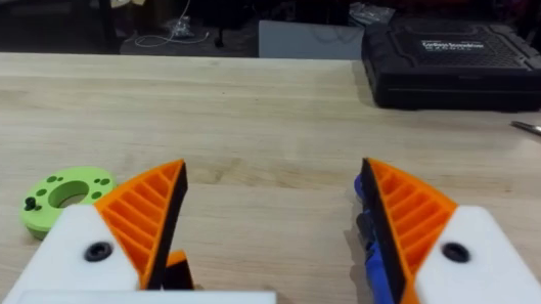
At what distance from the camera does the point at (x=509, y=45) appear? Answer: 52.2 centimeters
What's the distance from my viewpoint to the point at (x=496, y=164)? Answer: 42.2 centimeters
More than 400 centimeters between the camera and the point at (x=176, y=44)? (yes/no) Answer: no
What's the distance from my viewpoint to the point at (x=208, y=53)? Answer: 261.9 centimeters
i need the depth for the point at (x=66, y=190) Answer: 38.4 centimeters
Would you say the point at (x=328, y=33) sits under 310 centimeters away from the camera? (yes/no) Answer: yes
